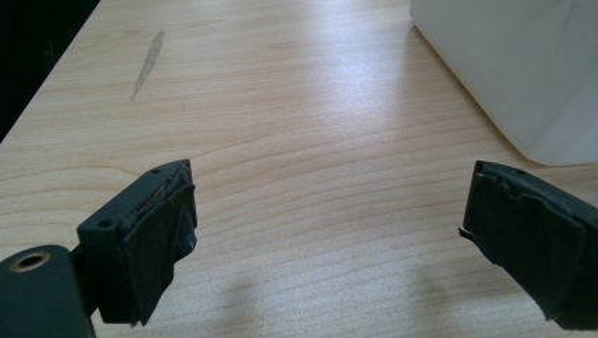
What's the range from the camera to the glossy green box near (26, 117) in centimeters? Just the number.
no glossy green box in this image

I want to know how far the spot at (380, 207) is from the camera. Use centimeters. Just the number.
13.3

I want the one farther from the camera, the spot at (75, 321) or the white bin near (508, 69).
white bin near (508, 69)

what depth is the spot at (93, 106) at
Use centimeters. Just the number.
19.3

